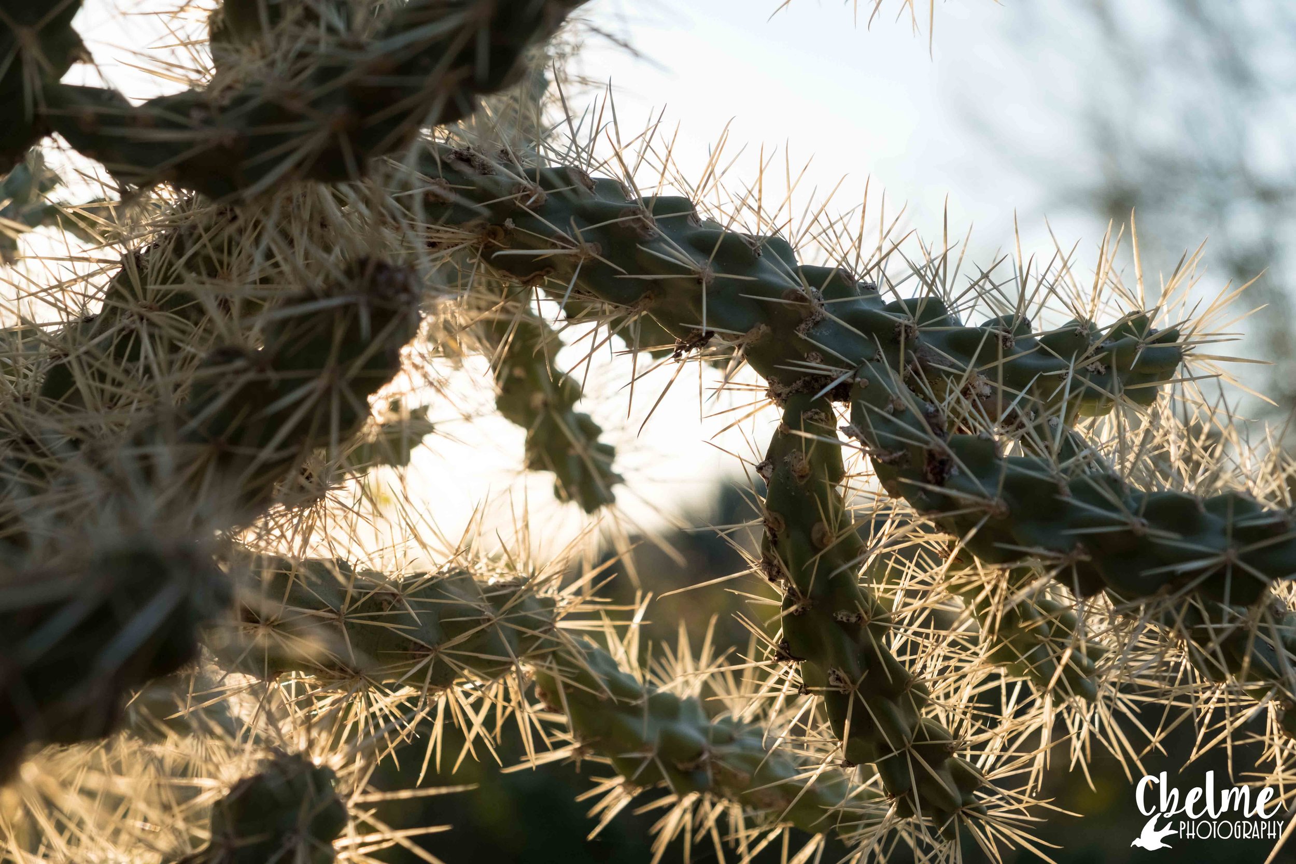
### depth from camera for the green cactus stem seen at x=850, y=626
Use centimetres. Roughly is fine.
41 centimetres.

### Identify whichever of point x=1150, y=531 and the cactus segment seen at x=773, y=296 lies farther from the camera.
The cactus segment seen at x=773, y=296.

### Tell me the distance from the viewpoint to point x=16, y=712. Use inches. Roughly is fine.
11 inches.

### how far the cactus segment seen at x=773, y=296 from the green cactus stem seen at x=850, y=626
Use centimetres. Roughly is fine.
11 centimetres.

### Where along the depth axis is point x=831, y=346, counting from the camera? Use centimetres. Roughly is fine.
41 centimetres.

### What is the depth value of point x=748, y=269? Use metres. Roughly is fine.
0.42 metres.

